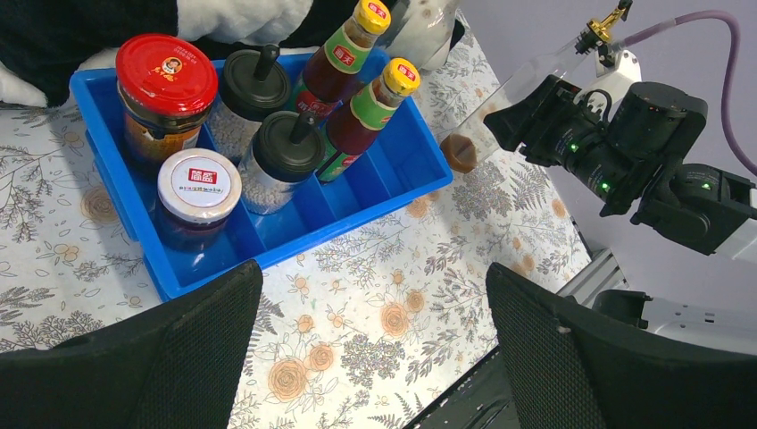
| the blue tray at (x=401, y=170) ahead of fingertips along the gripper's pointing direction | 31 cm. |
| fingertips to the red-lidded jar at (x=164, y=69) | 23 cm. |
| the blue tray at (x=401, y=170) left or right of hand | Right. |
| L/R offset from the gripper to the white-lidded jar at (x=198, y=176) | 14 cm to the left. |
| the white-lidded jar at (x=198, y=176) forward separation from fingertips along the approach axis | 14 cm. |
